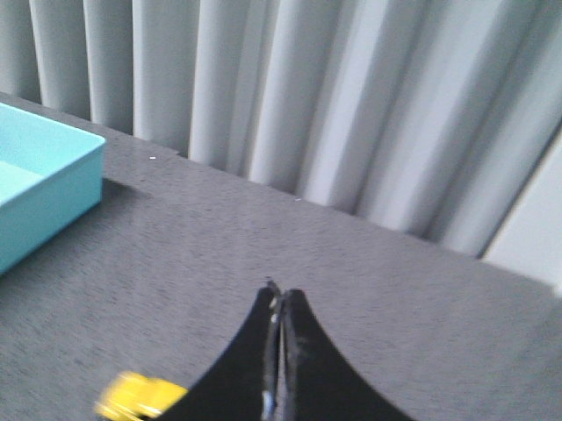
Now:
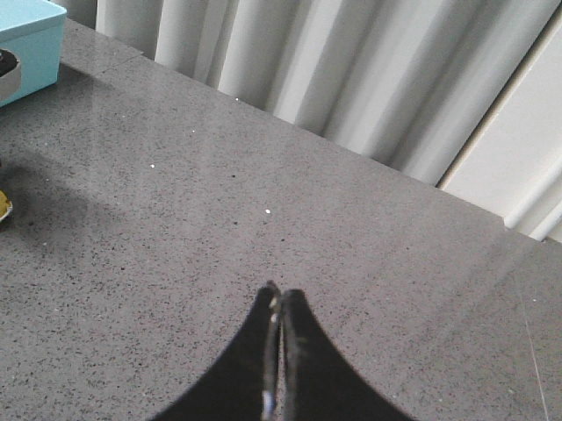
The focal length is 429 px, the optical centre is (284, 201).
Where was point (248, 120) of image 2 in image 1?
[280, 209]
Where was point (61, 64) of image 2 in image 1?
[104, 179]
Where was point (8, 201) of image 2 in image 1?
hidden
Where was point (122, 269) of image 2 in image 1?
hidden
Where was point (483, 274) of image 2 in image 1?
[542, 362]
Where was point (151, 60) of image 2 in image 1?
[186, 158]
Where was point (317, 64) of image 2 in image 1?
[342, 150]
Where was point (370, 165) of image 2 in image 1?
[407, 241]
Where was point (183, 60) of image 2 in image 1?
[216, 154]
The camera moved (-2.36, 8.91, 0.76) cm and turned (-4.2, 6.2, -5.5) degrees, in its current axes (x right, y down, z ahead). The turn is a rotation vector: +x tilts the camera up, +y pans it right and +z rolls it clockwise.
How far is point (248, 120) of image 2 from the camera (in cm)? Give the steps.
Same point in image 1: (280, 209)
Lens distortion: small
Without the rotation = (280, 209) rotated by (4.2, -6.2, 5.5) degrees = (234, 175)
Parallax in y = 175 − 120 = 55 px
Pixels from centre = 175 − 201 = -26 px
Depth = (focal length × move down − pixels from centre × move ahead) / parallax = (429 × 8.91 − (-26) × 0.76) / 55 = (3822.39 − (-19.76)) / 55 = 3842.15 / 55 = 69.9 cm
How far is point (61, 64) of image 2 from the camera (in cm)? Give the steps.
Same point in image 1: (104, 179)
Lens distortion: small
Without the rotation = (104, 179) rotated by (4.2, -6.2, 5.5) degrees = (50, 125)
Parallax in y = 125 − 64 = 61 px
Pixels from centre = 125 − 201 = -76 px
Depth = (focal length × move down − pixels from centre × move ahead) / parallax = (429 × 8.91 − (-76) × 0.76) / 61 = (3822.39 − (-57.76)) / 61 = 3880.15 / 61 = 63.6 cm
